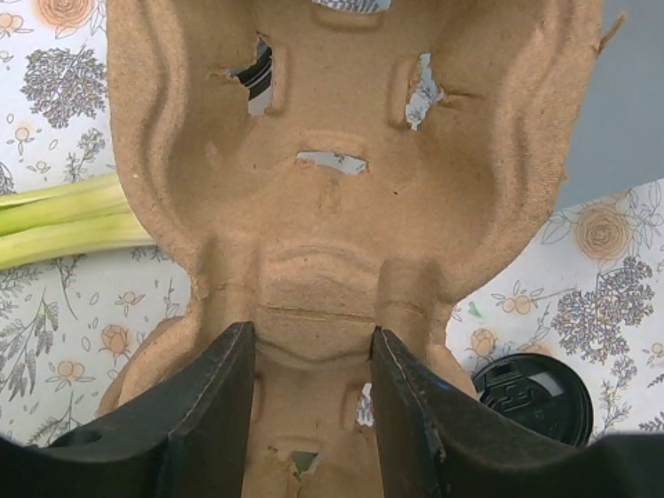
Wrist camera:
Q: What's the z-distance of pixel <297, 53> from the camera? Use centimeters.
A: Its depth is about 15.7 cm.
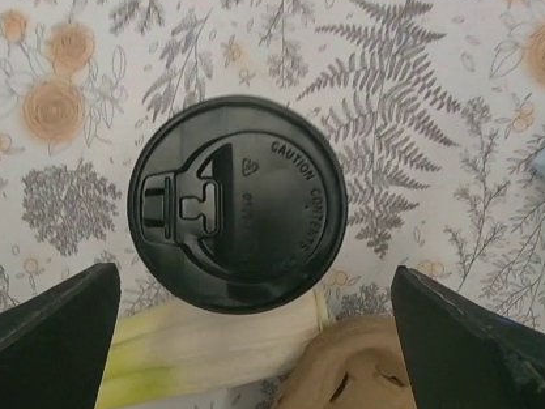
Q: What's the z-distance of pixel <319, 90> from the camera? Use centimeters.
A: Its depth is about 31.5 cm.
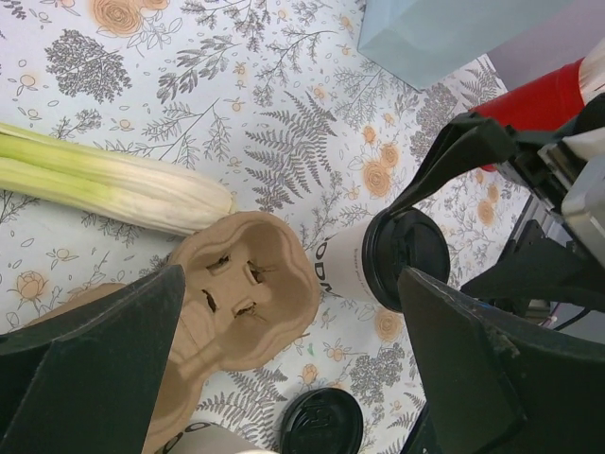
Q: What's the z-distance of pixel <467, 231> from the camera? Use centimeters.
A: Its depth is about 52.9 cm.
